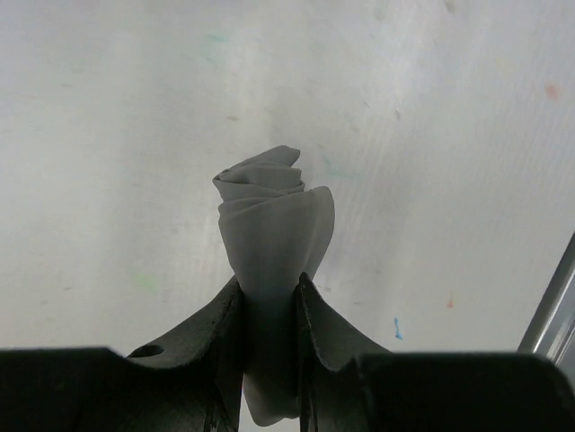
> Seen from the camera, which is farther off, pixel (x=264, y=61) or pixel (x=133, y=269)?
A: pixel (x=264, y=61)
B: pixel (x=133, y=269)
B
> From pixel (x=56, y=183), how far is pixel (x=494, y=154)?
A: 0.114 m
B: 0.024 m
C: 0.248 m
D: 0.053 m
C
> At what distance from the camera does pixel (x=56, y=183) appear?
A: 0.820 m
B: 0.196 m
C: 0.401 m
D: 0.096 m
B
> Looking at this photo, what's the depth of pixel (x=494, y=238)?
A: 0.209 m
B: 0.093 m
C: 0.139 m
A
